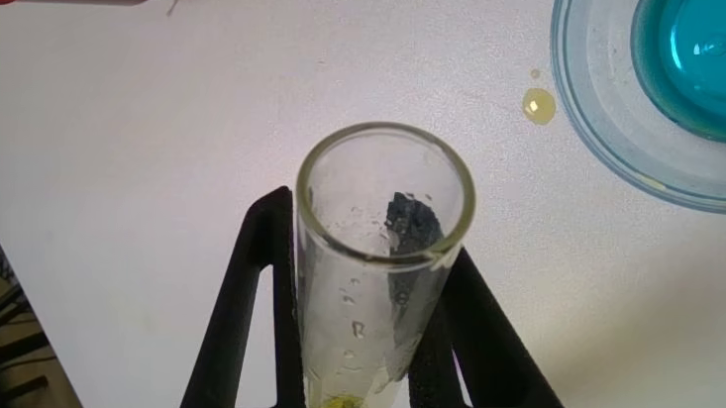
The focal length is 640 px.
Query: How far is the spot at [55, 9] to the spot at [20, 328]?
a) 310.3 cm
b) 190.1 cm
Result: b)
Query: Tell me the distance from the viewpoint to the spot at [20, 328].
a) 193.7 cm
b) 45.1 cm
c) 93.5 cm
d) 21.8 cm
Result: a)
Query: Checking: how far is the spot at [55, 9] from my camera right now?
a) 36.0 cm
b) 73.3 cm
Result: a)
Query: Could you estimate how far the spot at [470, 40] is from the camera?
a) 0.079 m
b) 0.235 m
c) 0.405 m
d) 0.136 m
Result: b)
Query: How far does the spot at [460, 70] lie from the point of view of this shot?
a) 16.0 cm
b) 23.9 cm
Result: b)
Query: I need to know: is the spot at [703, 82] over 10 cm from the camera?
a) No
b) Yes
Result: b)
